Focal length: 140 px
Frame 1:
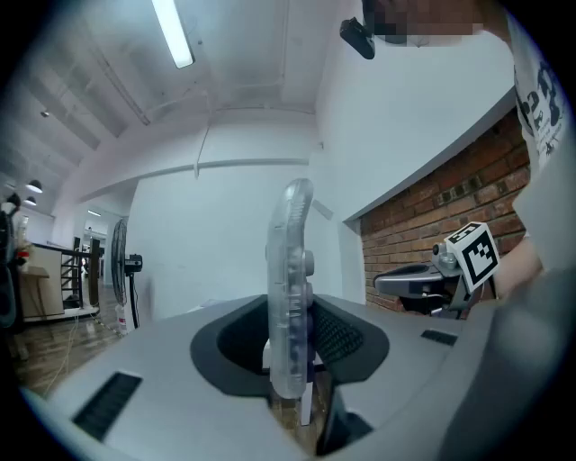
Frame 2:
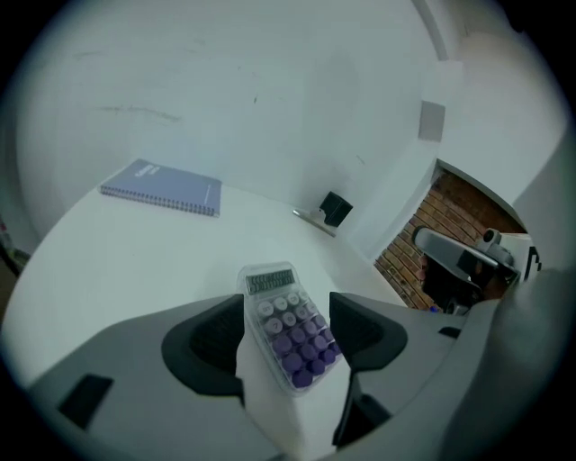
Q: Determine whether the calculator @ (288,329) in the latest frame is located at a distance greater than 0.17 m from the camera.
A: no
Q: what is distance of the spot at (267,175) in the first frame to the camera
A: The depth is 1.424 m.
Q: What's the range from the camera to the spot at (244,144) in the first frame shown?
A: About 1.437 m from the camera.
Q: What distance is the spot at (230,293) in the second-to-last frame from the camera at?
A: Maybe 1.142 m.
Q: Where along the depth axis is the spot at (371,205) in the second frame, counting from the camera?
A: 0.805 m.
